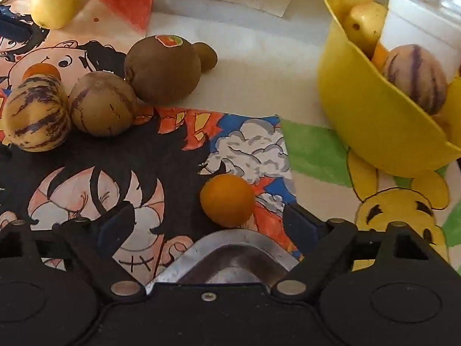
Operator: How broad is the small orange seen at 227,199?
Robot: 3.6 cm
